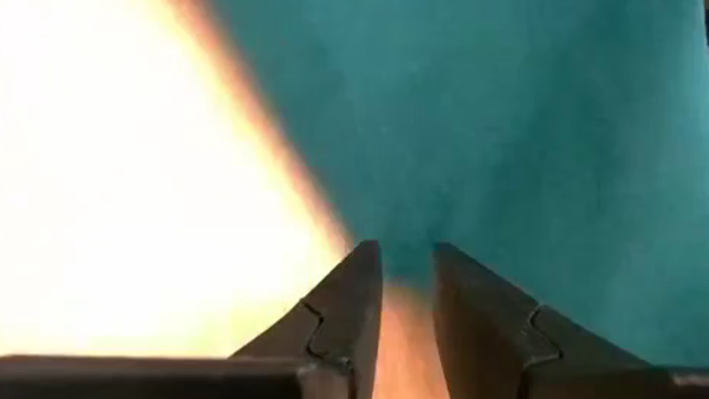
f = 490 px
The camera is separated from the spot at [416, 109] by 13 cm.
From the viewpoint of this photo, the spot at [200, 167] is 11 cm away.
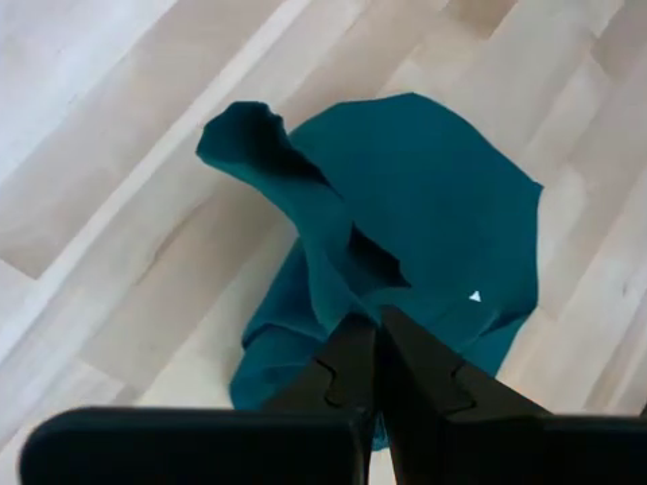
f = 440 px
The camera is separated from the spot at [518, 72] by 39 cm.
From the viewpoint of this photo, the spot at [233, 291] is 31 cm away.
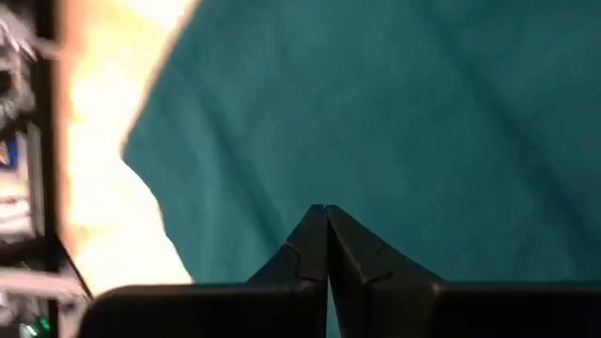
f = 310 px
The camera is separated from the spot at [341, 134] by 14 cm.
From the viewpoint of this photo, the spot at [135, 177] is 27 cm away.
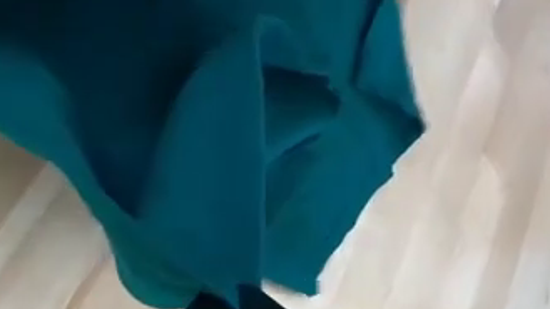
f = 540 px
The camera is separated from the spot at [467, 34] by 48 cm.
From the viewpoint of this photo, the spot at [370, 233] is 37 cm away.
